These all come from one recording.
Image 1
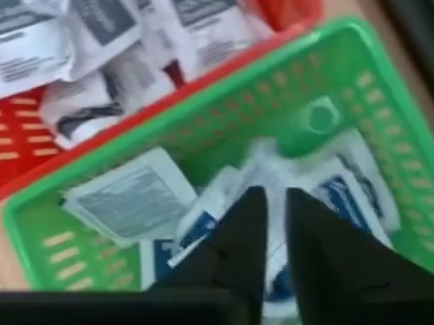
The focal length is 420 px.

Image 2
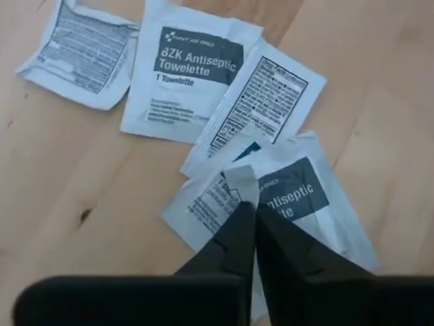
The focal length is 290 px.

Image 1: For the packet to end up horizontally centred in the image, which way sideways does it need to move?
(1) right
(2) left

1

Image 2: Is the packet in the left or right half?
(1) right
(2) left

2

